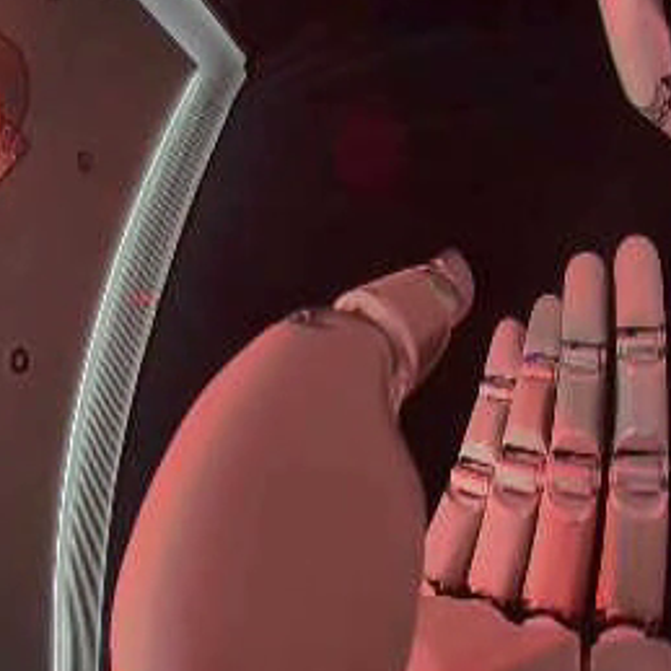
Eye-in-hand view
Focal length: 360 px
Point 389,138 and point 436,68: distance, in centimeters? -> 23.1 cm
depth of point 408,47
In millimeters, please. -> 983 mm
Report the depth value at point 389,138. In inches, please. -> 34.6 in
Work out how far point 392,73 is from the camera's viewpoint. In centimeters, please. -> 97.6 cm
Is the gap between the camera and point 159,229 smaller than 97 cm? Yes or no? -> No
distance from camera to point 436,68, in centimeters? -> 87.3 cm
